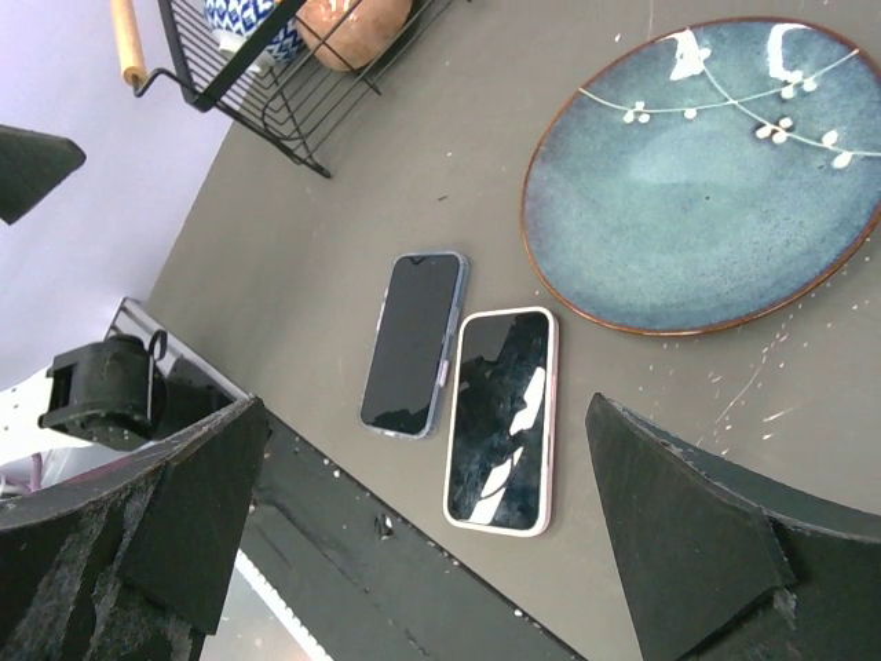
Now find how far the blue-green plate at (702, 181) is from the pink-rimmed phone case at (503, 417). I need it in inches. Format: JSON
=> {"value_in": 7.7}
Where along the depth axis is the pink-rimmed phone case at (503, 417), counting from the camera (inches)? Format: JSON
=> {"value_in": 14.3}
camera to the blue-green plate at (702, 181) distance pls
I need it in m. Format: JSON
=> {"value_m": 0.333}
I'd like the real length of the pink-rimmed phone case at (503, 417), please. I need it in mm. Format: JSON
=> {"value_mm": 150}
